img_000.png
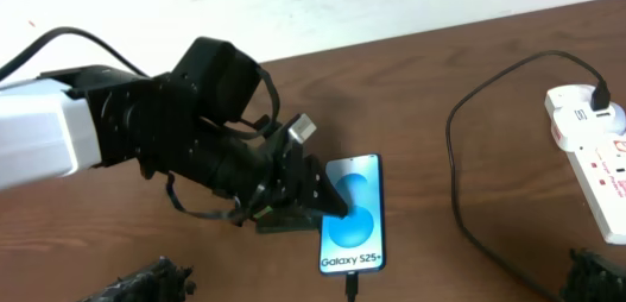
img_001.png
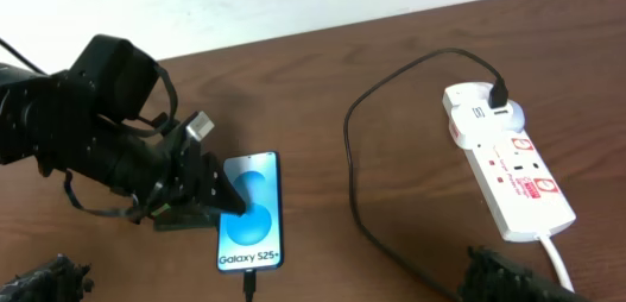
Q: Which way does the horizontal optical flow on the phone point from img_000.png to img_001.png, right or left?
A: Left
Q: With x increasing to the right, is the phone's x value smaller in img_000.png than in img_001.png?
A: No
